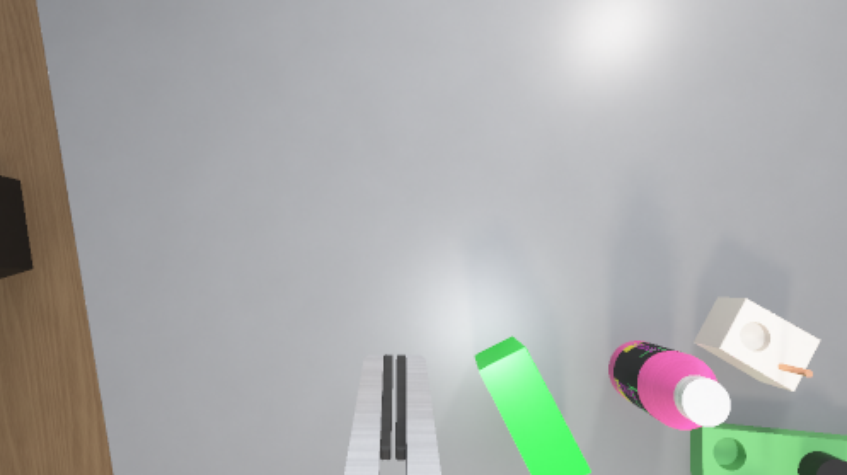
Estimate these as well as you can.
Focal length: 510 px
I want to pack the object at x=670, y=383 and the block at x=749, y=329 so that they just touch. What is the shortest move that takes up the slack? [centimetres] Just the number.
2.8
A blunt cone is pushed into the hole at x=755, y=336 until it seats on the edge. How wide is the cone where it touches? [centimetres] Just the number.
2.3
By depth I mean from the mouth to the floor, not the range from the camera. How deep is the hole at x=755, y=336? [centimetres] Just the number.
0.8
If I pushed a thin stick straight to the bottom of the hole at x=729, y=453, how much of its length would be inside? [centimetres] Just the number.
1.3
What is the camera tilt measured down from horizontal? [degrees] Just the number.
84
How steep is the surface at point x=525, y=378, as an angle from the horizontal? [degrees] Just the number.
0
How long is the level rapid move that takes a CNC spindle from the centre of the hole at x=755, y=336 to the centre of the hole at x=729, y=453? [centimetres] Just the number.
9.6
